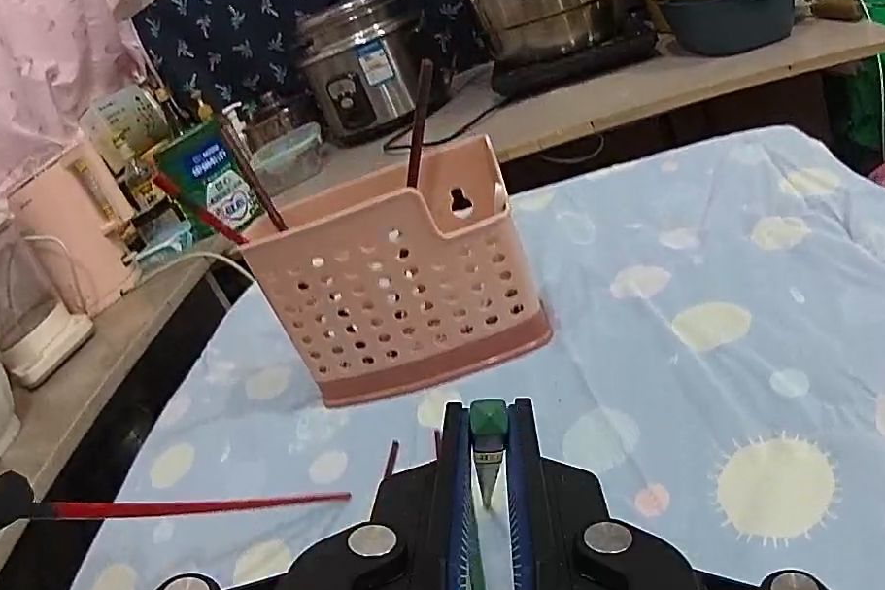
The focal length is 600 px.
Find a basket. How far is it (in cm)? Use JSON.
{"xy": [396, 289], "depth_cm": 40.1}
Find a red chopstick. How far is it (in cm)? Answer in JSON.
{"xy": [293, 500], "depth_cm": 37.0}
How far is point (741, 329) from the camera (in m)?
0.364
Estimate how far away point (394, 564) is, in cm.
7.3
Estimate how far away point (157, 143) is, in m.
1.246
